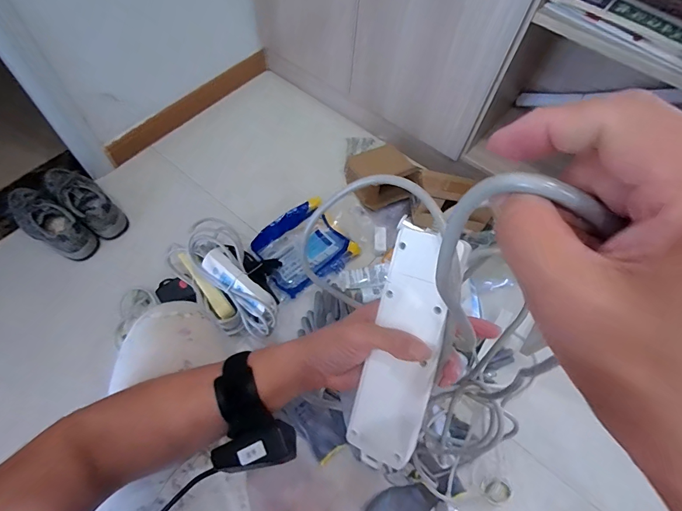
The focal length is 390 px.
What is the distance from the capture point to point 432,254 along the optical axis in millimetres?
295

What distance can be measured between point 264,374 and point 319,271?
661mm

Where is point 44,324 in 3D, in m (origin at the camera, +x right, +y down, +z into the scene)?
(-0.817, 0.190, 1.028)

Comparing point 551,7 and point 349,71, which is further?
point 349,71

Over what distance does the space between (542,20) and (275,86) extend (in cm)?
82.1

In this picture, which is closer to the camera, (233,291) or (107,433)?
(107,433)

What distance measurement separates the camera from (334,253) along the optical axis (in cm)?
104.0

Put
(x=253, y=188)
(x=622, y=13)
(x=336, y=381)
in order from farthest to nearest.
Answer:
(x=253, y=188) > (x=622, y=13) > (x=336, y=381)

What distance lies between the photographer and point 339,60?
114.0 centimetres

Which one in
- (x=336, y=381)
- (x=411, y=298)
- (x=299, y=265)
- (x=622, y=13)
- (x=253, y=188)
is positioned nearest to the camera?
(x=411, y=298)

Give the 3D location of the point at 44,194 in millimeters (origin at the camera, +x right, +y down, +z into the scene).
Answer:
(-785, -161, 988)

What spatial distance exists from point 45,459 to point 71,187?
0.929 m

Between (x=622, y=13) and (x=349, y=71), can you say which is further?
(x=349, y=71)

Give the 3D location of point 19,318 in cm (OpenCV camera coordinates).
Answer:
(-87.2, 17.0, 100.9)

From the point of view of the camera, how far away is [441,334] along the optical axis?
0.304 m

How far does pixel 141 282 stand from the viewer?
1.141m

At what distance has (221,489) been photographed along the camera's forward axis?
1.319 feet

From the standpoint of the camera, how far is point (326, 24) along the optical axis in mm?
1100

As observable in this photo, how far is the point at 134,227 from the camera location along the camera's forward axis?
3.489 feet

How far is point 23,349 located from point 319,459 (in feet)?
2.930

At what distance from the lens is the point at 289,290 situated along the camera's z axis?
971 millimetres

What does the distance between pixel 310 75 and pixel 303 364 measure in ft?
3.803

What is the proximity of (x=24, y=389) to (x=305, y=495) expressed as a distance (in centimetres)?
90.0
